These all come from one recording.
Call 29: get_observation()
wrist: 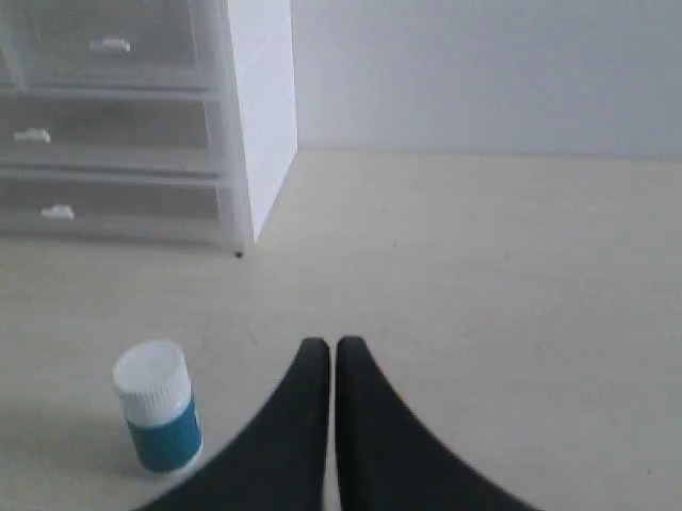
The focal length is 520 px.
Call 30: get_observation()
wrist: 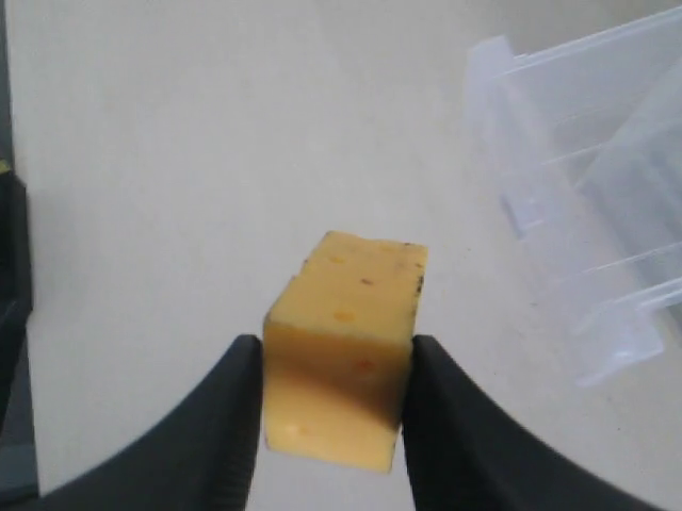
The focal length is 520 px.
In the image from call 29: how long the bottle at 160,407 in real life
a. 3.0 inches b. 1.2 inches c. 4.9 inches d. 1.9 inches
a
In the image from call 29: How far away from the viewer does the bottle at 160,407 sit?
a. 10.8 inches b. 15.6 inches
a
